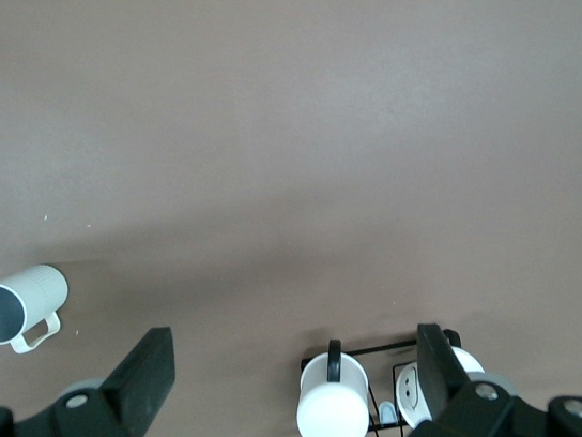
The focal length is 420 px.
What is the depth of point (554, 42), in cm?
58.0
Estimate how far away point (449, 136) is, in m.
0.599
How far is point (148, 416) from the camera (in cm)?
12.7
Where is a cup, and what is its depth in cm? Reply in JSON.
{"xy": [27, 298], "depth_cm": 55.1}
